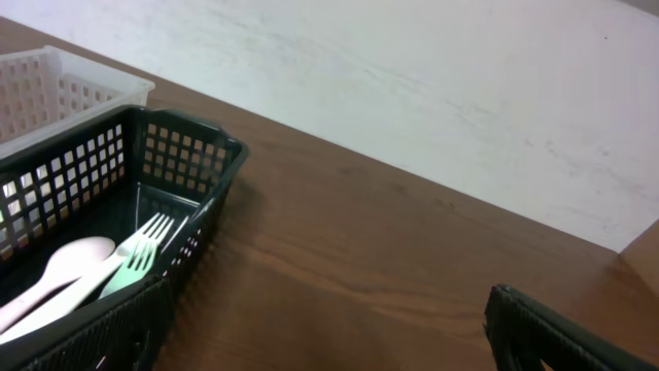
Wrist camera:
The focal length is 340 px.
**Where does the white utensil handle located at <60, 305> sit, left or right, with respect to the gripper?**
left

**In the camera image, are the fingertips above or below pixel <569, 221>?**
below

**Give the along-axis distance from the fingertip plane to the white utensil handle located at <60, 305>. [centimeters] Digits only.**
9.3

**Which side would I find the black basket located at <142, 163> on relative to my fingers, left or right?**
left

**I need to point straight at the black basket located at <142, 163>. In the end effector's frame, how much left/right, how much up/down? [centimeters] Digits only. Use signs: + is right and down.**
(-18.6, 4.8)

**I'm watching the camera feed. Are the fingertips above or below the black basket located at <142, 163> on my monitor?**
below

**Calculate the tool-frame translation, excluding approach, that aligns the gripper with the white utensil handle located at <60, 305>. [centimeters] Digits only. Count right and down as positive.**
(-17.7, 9.3)

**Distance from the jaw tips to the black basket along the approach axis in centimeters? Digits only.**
23.9

